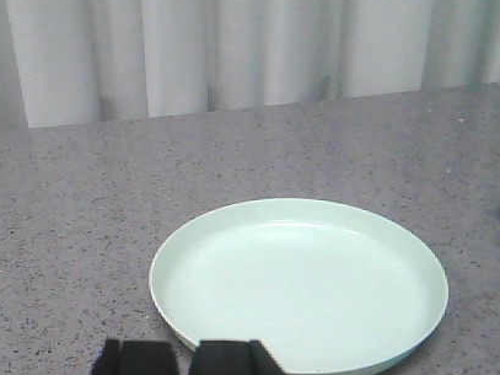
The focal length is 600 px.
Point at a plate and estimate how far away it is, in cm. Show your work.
Location: (339, 290)
Opposite edges: (165, 242), (432, 330)
Size in pixels = sqrt((432 - 165)^2 + (330 - 242)^2) = 281 px
True size ≈ 18.3 cm
Depth = focal length * true size / size in pixels = 600 * 18.3 / 281 = 39.1 cm
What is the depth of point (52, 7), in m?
0.62
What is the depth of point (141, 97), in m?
0.71
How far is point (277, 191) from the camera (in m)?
0.53
